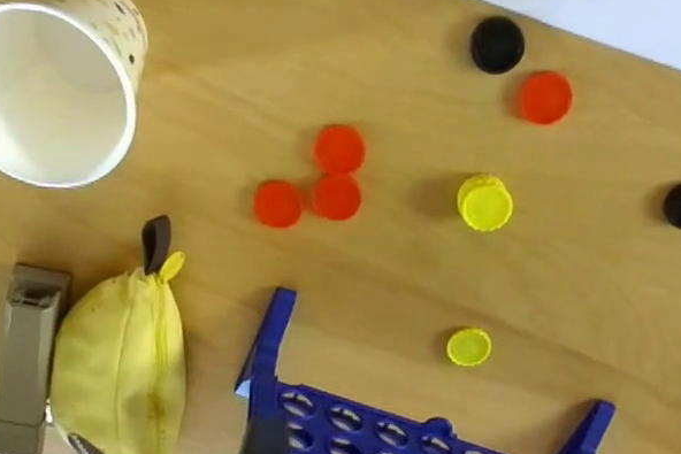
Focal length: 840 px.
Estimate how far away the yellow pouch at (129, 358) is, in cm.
56.9
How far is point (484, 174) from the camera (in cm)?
54.3
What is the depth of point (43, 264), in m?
0.586
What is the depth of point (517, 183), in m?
0.549
